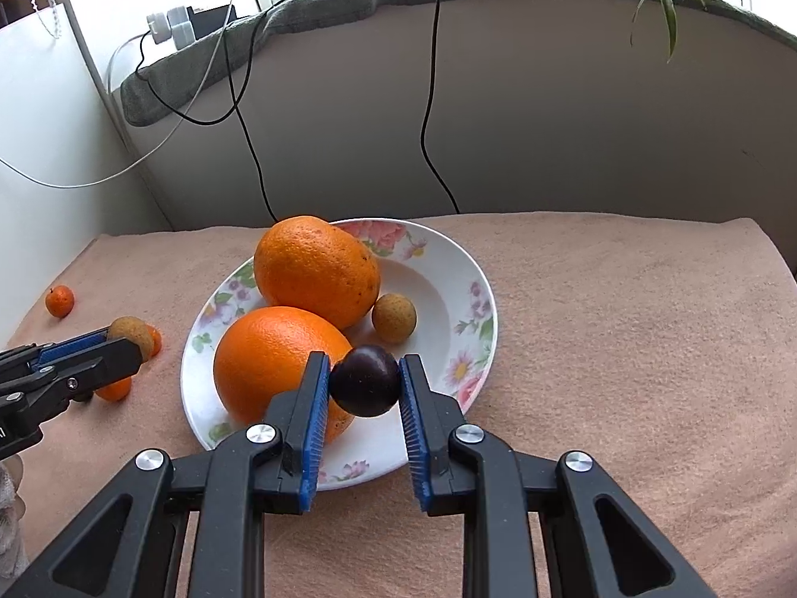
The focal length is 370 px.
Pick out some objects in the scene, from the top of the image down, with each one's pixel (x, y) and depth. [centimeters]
- white power adapter: [175, 24]; 38.0 cm
- orange fruit: [310, 263]; 17.8 cm
- orange fruit: [60, 299]; 32.7 cm
- white floral plate: [454, 337]; 17.9 cm
- orange fruit: [264, 354]; 14.1 cm

